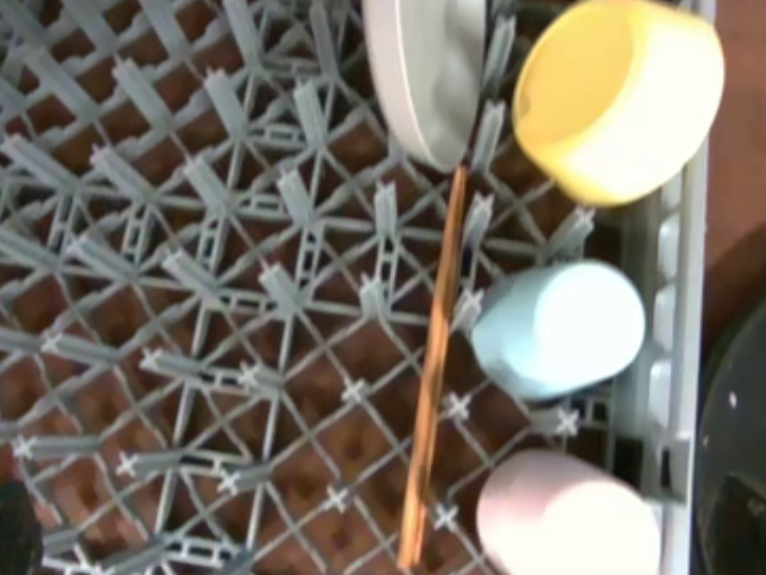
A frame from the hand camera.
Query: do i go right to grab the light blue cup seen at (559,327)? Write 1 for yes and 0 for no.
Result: 1
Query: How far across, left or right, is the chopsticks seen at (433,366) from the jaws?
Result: The side offset from the fingertips to the chopsticks seen at (433,366) works out to 0.032m right.
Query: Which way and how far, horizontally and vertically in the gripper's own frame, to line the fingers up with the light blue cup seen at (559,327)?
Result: The in-plane displacement from the gripper axis to the light blue cup seen at (559,327) amounts to 0.086m right and 0.097m down.
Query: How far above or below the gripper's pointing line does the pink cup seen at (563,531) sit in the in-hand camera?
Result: In the eye-in-hand camera, the up/down gap between the gripper's aim and the pink cup seen at (563,531) is 0.173m down.
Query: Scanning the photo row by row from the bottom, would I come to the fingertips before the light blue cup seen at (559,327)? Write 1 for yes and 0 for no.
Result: 1.
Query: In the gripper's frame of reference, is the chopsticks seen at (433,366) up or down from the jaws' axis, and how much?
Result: The up/down move of the end effector in its own frame that lines it up with the chopsticks seen at (433,366) is 0.158m down.
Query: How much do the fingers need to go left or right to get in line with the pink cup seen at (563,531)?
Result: With respect to the gripper tips, the lateral displacement of the pink cup seen at (563,531) is 0.084m right.
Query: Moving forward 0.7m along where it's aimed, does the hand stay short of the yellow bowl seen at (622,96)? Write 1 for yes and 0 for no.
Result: 0
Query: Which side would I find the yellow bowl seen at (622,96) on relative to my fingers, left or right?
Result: Relative to the end effector, the yellow bowl seen at (622,96) falls on the right.
